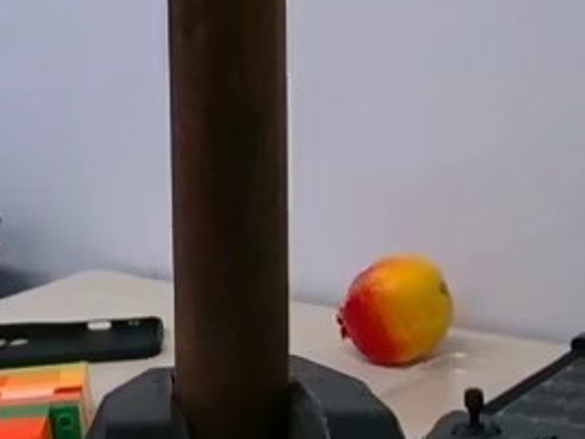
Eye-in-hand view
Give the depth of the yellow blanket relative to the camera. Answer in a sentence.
The camera can't see the yellow blanket from here.
Could you tell me how far apart the spot at pixel (250,22) and the rod @ (222,121) really are? Tell me briefly.
~0.9 centimetres
